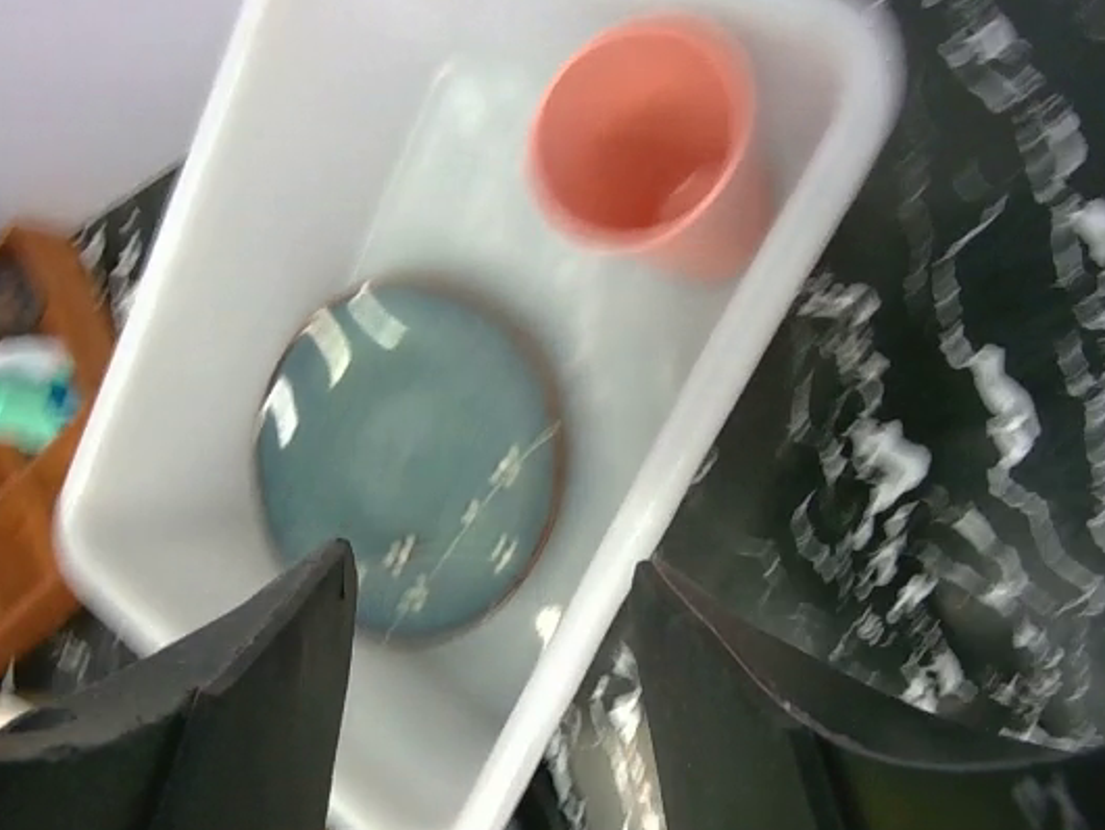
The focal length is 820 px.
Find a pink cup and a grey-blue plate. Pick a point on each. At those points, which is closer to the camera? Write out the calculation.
Pink cup: pixel (645, 169), depth ≈ 39.6 cm
Grey-blue plate: pixel (409, 441), depth ≈ 48.8 cm
Comparison: 39.6 < 48.8
Closer to the camera: pink cup
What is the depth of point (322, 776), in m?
0.125
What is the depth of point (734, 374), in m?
0.299
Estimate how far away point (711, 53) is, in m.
0.296
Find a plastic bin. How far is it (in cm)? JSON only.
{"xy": [357, 147], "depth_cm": 48.9}
